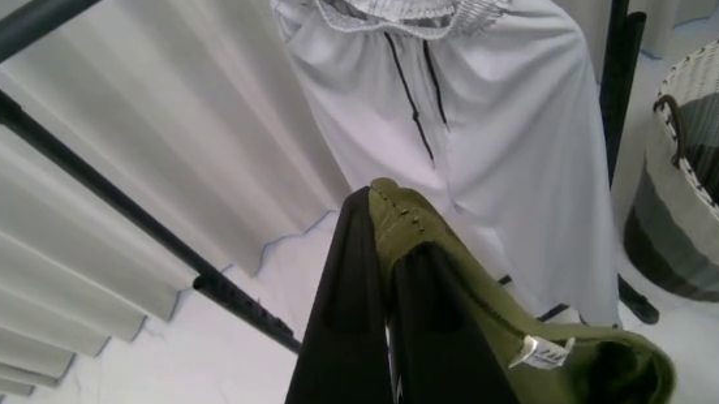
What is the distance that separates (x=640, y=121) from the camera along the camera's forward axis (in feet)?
4.609

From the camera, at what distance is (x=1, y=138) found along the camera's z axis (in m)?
0.997

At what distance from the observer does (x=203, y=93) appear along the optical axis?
109.2cm

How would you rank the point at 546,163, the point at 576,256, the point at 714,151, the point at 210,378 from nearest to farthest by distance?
the point at 546,163
the point at 576,256
the point at 714,151
the point at 210,378

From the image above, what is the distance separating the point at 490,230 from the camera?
0.745 metres

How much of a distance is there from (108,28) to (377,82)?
2.276ft

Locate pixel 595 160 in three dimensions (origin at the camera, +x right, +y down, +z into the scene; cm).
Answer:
(26.5, -4.6, 48.8)

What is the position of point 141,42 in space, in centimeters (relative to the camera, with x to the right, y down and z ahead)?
(-49.8, -36.5, 94.8)

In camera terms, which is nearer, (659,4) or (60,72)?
(60,72)

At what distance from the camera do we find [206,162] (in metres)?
1.250

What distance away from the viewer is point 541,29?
37.9 centimetres

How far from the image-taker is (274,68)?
1.120 m

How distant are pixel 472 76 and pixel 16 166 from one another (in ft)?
3.864

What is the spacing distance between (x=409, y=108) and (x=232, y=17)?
2.079 feet

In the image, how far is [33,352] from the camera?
4.735 ft

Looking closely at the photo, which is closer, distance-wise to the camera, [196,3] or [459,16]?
[459,16]

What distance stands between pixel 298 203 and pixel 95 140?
0.672 metres

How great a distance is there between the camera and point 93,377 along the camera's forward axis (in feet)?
4.986

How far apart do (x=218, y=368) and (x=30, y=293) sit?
62.5 centimetres

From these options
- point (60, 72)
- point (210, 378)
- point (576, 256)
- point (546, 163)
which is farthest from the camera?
point (210, 378)

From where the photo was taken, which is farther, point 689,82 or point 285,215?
point 285,215

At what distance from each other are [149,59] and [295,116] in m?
0.411

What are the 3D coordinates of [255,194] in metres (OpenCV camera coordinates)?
(-0.347, -0.023, 1.407)
